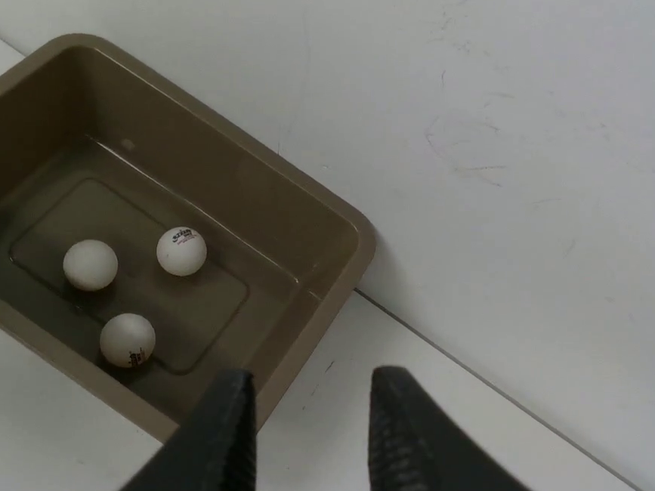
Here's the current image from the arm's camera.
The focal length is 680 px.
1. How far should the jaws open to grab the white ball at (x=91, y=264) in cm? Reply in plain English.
I'd estimate 3.9 centimeters.
